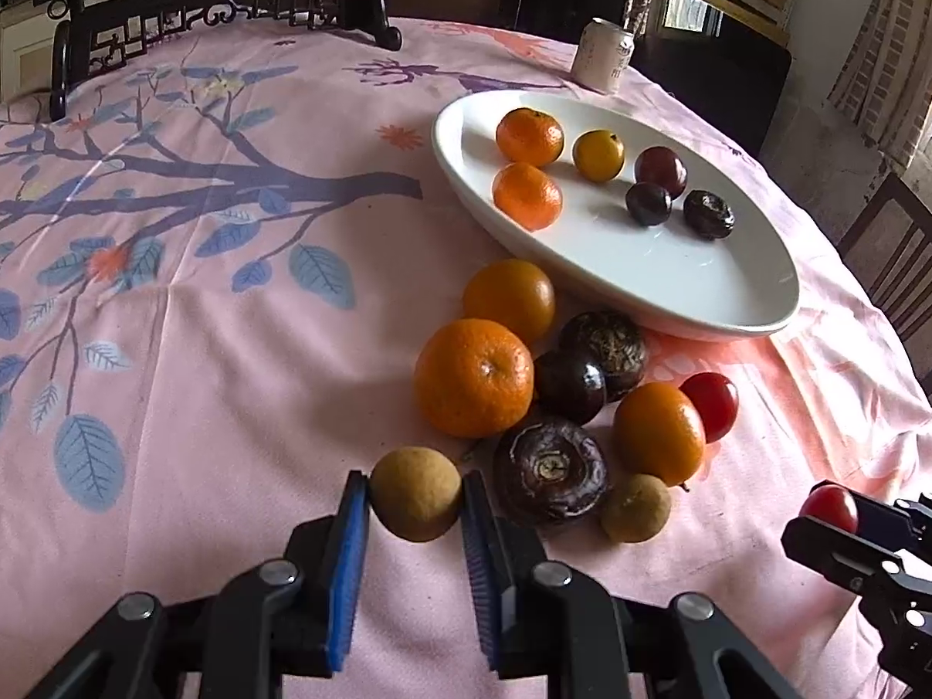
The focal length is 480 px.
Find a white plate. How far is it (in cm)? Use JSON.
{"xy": [676, 282], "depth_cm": 24.1}
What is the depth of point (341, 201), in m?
0.24
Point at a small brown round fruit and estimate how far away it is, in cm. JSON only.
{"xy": [414, 484], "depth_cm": 11.5}
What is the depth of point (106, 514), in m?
0.13
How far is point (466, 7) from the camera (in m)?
0.96
